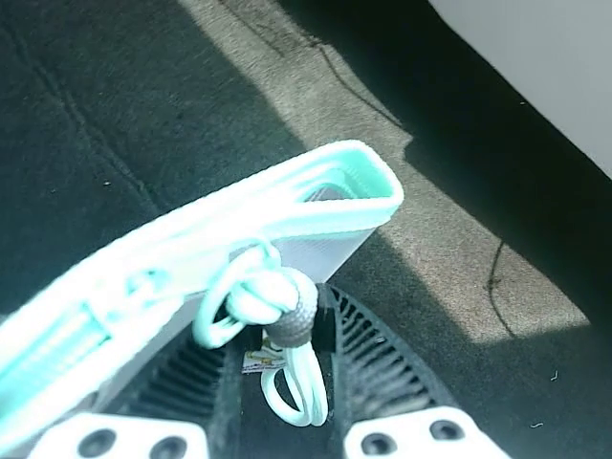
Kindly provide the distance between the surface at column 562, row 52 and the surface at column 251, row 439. 329mm
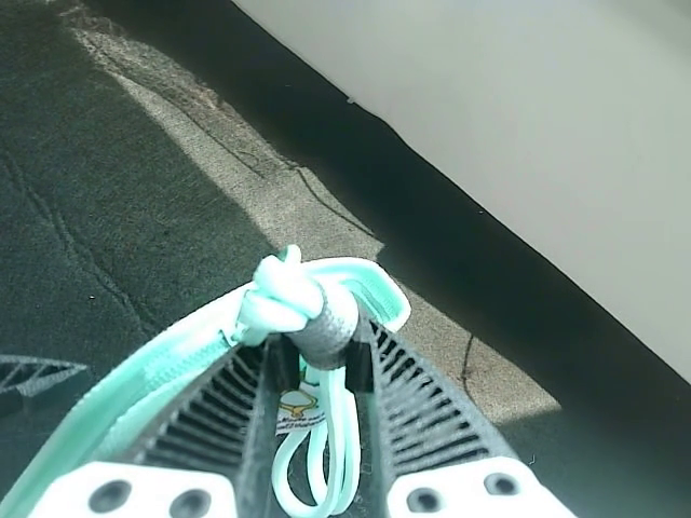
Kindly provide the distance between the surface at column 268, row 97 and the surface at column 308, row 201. 126mm
